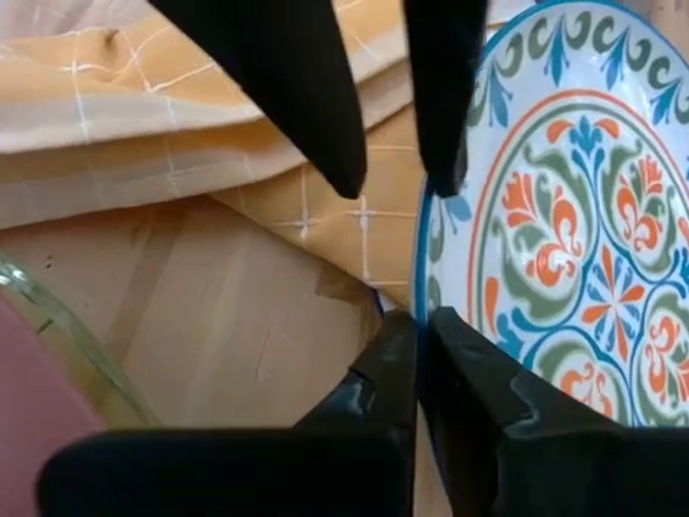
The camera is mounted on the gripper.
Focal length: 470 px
Prompt: sideways + vertical offset from gripper axis to the round patterned plate at 602,259
(Unit: centimetres) Return JSON. Use signs: + is right and up.
Response: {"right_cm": 6.6, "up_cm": 0.0}

Prompt: How far to go forward till I'm level with the round patterned plate at 602,259, in centimetres? Return JSON.
Response: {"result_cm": 5.1}

